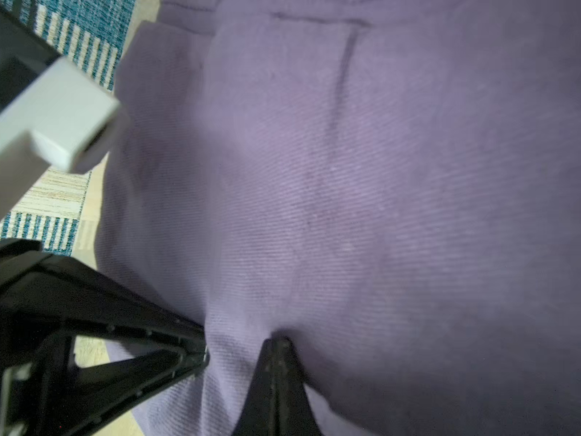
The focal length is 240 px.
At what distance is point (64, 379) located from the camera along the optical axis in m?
0.101

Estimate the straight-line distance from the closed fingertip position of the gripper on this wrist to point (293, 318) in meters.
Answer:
0.015

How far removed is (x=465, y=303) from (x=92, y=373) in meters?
0.153

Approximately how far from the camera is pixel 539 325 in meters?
0.059

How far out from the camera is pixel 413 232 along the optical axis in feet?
0.225

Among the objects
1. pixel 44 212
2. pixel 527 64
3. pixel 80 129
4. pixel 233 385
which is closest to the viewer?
pixel 527 64

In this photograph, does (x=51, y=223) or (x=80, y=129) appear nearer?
(x=80, y=129)

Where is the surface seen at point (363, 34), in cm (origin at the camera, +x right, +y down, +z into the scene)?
(2.0, -4.9, 7.1)

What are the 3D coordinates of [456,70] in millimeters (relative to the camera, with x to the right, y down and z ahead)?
(41, -34, 63)

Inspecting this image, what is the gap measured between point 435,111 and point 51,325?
0.141 m

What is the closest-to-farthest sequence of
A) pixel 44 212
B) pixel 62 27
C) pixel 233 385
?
1. pixel 233 385
2. pixel 62 27
3. pixel 44 212

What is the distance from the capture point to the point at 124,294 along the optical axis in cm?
10.9

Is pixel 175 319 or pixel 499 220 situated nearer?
pixel 499 220

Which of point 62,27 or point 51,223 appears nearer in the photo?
point 62,27

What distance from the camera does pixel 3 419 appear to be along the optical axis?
0.078 m

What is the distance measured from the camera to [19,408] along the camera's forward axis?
0.276ft

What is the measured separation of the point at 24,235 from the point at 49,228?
37 mm

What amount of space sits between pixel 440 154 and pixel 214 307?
0.109 meters

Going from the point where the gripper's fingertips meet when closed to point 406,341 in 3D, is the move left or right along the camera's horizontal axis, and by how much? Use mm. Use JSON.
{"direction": "right", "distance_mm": 40}

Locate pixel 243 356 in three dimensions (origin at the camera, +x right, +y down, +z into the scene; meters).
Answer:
(-0.022, 0.059, 0.111)

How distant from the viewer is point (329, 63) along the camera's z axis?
0.074 meters

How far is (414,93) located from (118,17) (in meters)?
0.564

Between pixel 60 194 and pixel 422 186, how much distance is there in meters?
0.622

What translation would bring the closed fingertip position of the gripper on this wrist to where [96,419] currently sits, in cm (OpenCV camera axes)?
(-7.7, 3.0, 0.4)

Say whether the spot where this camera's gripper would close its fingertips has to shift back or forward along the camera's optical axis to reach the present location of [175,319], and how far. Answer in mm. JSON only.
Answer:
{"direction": "forward", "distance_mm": 20}

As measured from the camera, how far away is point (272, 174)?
0.087 metres

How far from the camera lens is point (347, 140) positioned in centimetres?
7.4
